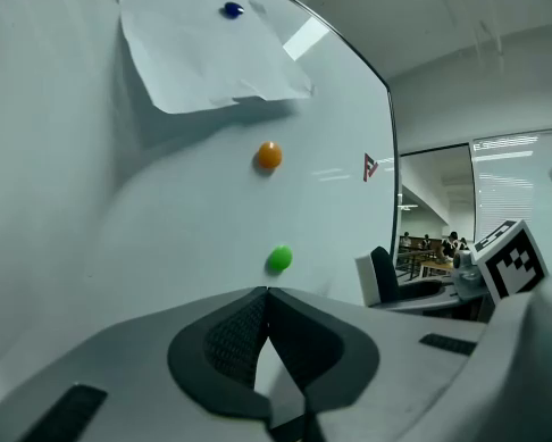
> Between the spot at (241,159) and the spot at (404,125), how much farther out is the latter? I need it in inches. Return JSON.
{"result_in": 64.9}
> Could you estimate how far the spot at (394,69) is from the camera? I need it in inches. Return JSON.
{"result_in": 62.4}
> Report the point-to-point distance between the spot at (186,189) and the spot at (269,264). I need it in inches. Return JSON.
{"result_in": 4.8}
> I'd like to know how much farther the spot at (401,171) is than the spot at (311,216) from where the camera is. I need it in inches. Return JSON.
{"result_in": 71.2}
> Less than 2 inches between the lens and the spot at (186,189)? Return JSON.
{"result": false}
